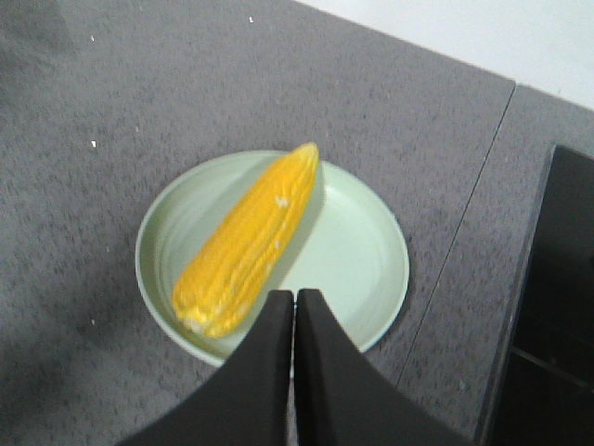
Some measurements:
<question>Is the cob @ x=249, y=240 less than 0.8m from the camera?</question>
<answer>Yes</answer>
<question>Figure out whether the spot at pixel x=322, y=164 or the spot at pixel x=377, y=127 is nearer the camera.</question>
<answer>The spot at pixel x=322, y=164</answer>
<question>What distance is the green plate @ x=362, y=242 from the camera at? Roughly is fine.</question>
<answer>Around 0.37m</answer>
